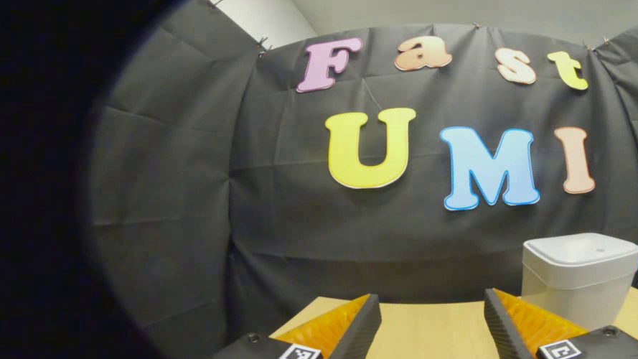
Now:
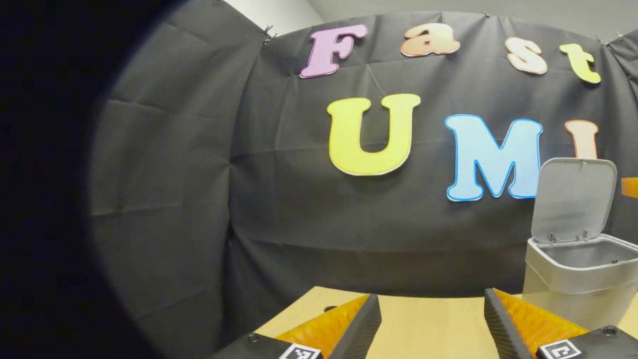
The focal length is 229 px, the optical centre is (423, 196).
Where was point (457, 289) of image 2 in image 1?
[457, 295]
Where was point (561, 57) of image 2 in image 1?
[549, 65]
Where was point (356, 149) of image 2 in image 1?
[355, 163]
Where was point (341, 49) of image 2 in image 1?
[337, 63]
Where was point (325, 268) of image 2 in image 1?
[327, 279]
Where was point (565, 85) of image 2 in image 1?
[554, 93]
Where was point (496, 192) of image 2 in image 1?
[491, 200]
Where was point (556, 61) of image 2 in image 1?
[544, 70]
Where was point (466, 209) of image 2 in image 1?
[462, 217]
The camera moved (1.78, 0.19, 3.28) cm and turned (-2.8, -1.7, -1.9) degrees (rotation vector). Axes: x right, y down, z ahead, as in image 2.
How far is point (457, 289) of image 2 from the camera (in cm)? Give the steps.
Match in image 1: (457, 295)
Lens distortion: too large to triangulate
Estimated depth ≈ 78.4 cm
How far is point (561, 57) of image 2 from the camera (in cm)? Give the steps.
Match in image 1: (549, 65)
Lens distortion: too large to triangulate
Estimated depth ≈ 77.3 cm
